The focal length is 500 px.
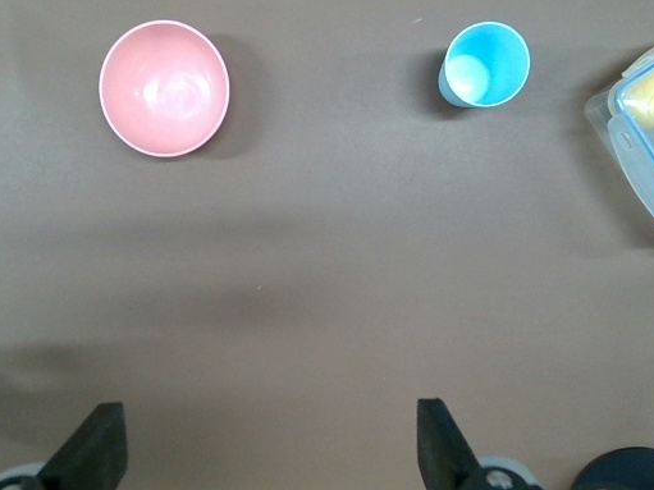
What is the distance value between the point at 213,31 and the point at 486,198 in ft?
1.15

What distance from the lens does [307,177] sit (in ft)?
1.80

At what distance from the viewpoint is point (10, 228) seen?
565mm

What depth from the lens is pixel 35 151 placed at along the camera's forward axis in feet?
1.80

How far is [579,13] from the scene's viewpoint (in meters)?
0.52

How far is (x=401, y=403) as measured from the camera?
58.7 centimetres

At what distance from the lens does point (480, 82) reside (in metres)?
0.53

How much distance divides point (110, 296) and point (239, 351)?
166 mm

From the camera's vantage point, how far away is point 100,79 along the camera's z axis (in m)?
0.49

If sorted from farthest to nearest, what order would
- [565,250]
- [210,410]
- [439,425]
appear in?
[210,410]
[565,250]
[439,425]

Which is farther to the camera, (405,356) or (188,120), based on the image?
(405,356)

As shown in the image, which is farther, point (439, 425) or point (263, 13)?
point (263, 13)

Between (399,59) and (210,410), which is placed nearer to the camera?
(399,59)

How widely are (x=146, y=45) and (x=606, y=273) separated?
55.6cm

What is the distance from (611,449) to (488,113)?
0.41m

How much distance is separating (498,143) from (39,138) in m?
0.52

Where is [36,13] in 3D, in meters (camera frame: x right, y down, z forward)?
(-0.325, -0.259, 0.526)

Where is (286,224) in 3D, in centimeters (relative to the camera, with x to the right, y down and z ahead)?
(-4.6, -2.3, 55.7)

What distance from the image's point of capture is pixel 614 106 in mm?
472

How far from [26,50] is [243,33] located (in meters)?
0.25

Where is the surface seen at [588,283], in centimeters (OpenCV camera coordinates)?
(28.9, 4.2, 56.1)

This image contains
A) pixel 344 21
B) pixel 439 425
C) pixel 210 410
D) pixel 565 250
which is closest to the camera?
pixel 439 425

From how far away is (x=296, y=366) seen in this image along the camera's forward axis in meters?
0.58
